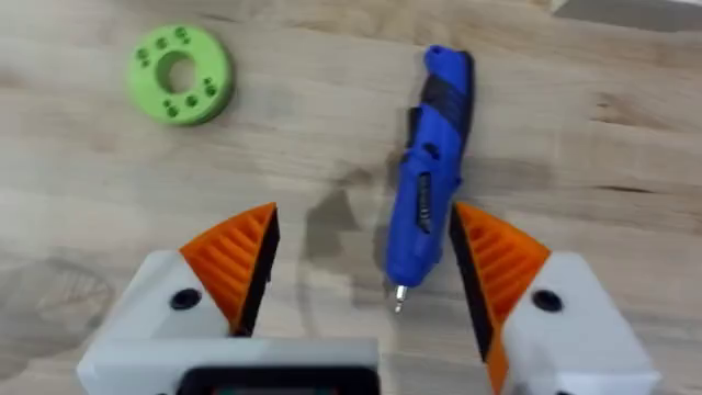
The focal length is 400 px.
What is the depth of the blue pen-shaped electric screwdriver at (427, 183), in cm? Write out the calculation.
Physical span ≈ 19.9 cm
Edges: (409, 286), (452, 51)
Span in pixels = √((452 − 409)² + (286 − 51)²) = 239 px
Depth = focal length × physical span ÷ span in pixels = 400 × 19.9 ÷ 239 = 33.3 cm
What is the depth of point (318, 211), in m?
0.37
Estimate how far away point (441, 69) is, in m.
0.33
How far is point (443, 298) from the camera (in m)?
0.37
